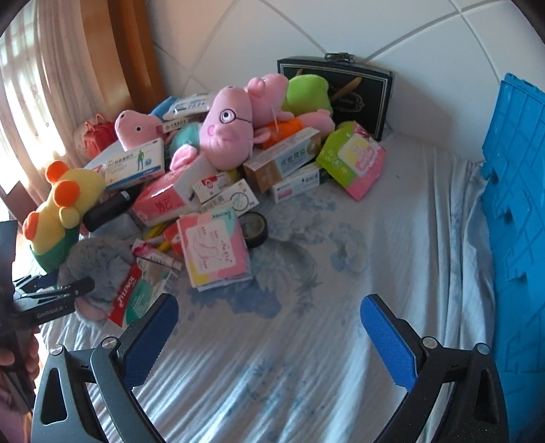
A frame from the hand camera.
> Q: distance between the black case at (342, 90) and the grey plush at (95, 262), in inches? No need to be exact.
22
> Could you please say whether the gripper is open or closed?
It is open.
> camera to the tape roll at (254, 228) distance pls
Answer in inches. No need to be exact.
12
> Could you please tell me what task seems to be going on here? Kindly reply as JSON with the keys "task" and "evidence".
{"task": "probably picking or sorting items from a mixed pile", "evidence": "a two-jawed gripper faces a heap of plush toys and packages, with a blue bin at the right"}
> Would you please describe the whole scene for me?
A pile of colourful plush toys, boxes and packages sits on a surface covered with a pale, wrinkled cloth. A black case stands behind the pile, a blue ribbed bin is at the right, and a curtain hangs at the left. Two dark gripper jaws with blue inner pads reach in from the bottom of the view.
